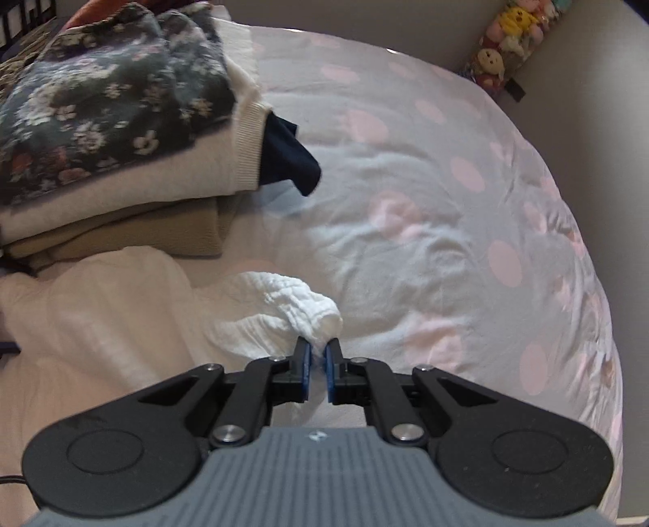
Comparing the surface at (477, 470) with the surface at (92, 158), the nearer to the camera is the surface at (477, 470).
The surface at (490, 41) is at a depth of 1.073 meters.
The surface at (190, 91) and the surface at (351, 86) differ in depth, and the closer of them is the surface at (190, 91).
Comparing the surface at (63, 236) and the surface at (538, 206), the more distant object is the surface at (538, 206).
